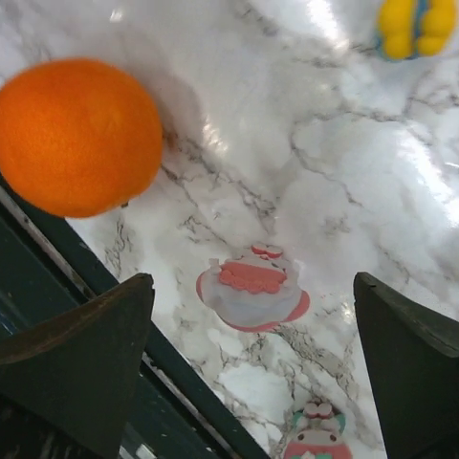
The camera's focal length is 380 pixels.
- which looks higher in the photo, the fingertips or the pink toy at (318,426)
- the fingertips
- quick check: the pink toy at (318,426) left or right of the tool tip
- right
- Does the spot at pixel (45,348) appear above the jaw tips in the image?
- no
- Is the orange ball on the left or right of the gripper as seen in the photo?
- left
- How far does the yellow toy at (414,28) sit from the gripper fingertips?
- 0.115m
